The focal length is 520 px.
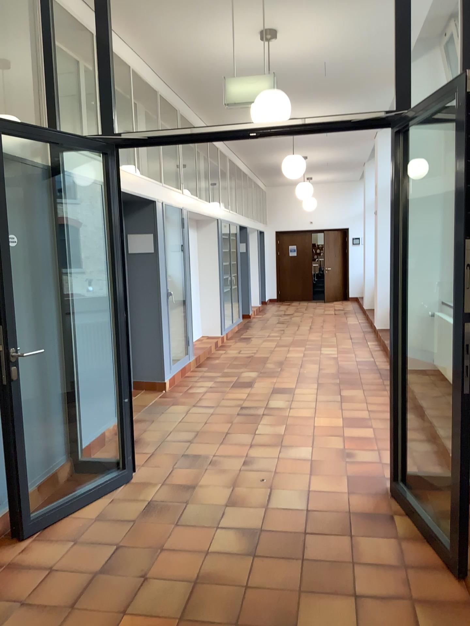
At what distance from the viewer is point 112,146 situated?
11.3ft

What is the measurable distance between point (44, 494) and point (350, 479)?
6.52 feet

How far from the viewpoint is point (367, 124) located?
10.3ft

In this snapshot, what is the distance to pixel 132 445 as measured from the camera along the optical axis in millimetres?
3770

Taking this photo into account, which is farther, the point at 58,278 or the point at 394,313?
the point at 58,278

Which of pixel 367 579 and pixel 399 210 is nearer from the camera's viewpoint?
pixel 367 579

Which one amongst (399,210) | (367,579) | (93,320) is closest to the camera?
(367,579)

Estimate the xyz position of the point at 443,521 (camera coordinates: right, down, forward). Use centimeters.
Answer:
(112, 115, 279)

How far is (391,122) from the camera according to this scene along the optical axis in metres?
3.07

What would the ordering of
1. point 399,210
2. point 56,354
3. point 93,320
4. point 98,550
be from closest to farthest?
point 98,550, point 399,210, point 56,354, point 93,320

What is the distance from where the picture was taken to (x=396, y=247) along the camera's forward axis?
315 cm

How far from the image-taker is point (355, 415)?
4.76 meters

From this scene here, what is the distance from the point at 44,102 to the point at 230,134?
1.28 metres

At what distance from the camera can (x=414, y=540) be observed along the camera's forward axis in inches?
109

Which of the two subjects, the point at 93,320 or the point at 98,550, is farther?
the point at 93,320

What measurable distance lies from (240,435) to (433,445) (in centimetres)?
152

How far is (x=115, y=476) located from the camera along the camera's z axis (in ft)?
11.4

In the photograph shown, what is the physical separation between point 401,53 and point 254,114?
0.93 meters

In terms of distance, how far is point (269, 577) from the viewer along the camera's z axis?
2.47 metres

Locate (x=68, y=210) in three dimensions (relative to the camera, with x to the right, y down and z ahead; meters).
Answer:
(-1.19, -0.69, 3.75)

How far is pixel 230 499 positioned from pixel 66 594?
114 centimetres

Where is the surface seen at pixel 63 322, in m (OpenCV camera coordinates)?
(-1.20, 0.12, 3.69)

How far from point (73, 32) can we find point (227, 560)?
408cm
